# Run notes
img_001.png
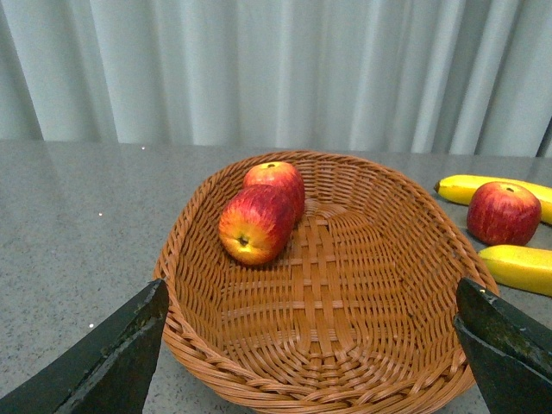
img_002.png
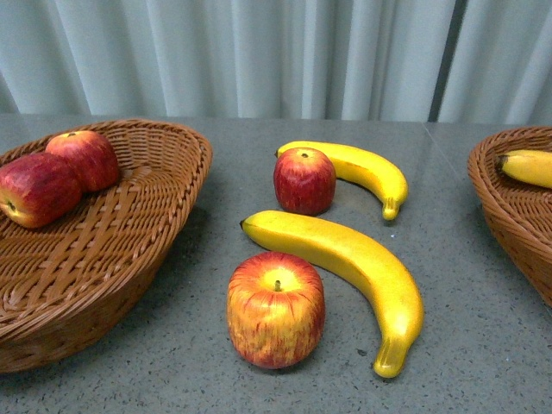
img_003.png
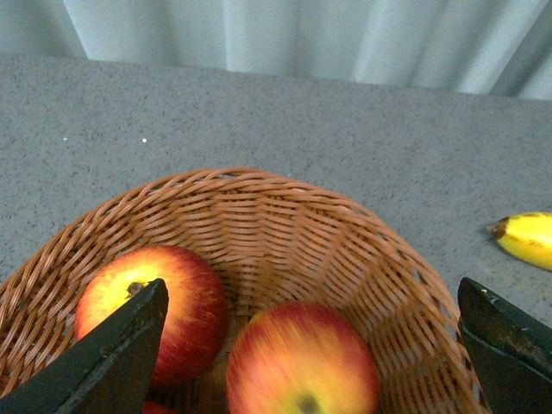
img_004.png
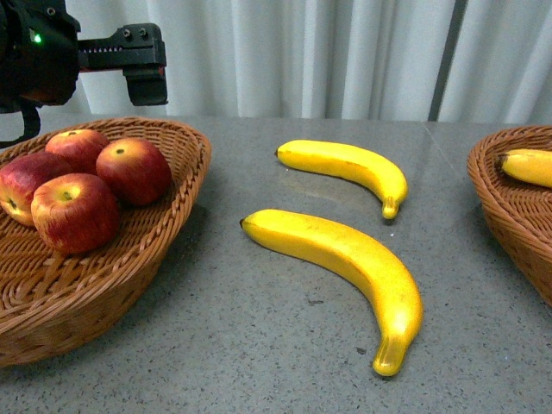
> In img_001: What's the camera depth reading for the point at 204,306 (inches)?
I'd estimate 10.2 inches.
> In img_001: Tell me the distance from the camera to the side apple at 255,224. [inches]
It's roughly 11.6 inches from the lens.
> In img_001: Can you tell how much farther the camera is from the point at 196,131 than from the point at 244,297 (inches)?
by 14.8 inches
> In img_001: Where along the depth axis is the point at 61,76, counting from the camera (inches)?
About 24.3 inches.
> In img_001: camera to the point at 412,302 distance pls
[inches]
Roughly 11.1 inches.
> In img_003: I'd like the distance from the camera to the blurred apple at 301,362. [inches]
Close to 5.3 inches.
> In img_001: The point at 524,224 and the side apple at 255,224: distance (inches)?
Somewhere around 11.3 inches.
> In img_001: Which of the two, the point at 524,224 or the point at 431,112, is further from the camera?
That's the point at 431,112.
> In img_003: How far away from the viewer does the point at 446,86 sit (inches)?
Its depth is about 15.4 inches.
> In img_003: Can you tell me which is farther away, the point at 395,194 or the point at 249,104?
It would be the point at 249,104.
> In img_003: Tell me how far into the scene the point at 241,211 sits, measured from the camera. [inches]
It's roughly 8.4 inches from the lens.
